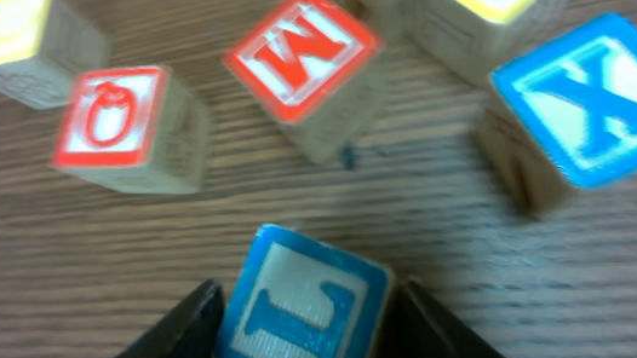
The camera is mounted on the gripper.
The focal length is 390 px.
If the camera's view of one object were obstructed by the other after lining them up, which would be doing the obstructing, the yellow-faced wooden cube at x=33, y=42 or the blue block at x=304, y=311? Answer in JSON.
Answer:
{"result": "the blue block"}
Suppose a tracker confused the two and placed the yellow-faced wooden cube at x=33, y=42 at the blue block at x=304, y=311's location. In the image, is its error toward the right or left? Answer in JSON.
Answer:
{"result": "right"}
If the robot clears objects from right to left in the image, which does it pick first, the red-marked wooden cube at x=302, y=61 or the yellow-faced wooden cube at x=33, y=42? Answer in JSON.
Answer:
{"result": "the red-marked wooden cube"}
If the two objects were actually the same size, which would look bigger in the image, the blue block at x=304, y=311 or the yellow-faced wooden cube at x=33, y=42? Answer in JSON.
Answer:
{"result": "the blue block"}
